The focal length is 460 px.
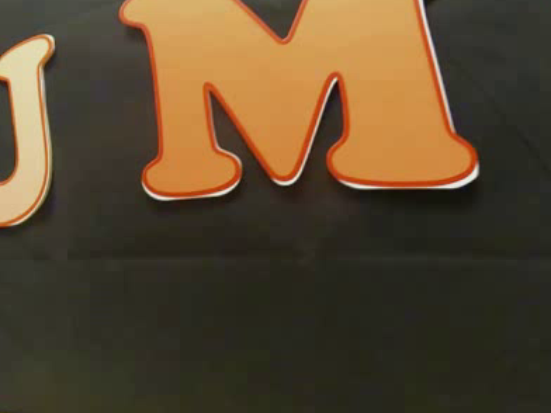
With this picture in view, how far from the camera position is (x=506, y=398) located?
0.412 m

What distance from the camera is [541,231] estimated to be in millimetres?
400

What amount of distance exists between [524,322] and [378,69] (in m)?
0.319

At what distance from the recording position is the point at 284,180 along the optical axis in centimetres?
46.4

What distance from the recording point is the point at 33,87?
0.551m

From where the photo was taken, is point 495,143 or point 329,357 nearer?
point 495,143

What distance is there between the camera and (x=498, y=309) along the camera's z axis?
41.5 centimetres

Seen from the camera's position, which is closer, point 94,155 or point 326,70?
point 326,70

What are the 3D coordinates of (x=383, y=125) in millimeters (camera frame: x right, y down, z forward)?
(109, -94, 436)

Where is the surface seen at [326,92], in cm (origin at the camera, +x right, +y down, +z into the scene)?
(5.7, -13.4, 44.7)

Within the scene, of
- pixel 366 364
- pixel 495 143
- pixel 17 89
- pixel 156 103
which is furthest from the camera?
pixel 17 89

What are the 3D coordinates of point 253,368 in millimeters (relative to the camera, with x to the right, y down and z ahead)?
(-20, 208, 483)

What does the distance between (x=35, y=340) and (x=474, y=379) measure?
1.931ft

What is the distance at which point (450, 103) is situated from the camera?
0.419m

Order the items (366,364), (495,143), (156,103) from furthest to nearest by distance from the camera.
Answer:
(156,103)
(366,364)
(495,143)

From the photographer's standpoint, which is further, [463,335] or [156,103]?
[156,103]

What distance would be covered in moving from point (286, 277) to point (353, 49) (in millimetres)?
283

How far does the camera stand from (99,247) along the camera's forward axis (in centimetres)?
52.5

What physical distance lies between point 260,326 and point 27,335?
0.361 meters

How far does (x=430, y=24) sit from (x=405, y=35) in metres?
0.035

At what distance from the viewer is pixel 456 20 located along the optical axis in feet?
1.361

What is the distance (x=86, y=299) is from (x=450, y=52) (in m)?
0.550

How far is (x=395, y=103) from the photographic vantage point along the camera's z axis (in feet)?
1.417
